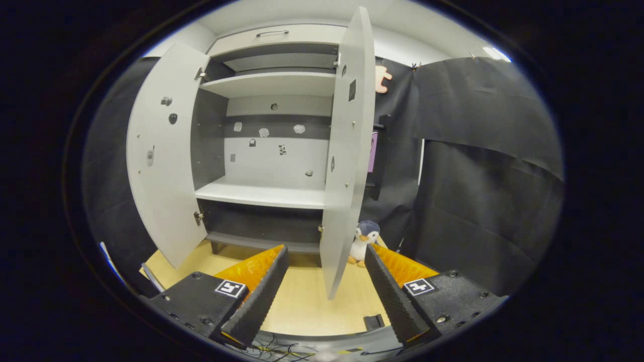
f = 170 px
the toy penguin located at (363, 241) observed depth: 0.609 m.
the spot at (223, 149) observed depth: 0.659 m.
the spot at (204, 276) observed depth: 0.064 m.
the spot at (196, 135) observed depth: 0.420 m.
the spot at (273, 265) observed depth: 0.107 m.
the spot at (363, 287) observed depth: 0.490 m.
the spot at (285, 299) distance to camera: 0.411 m.
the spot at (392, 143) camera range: 1.002 m.
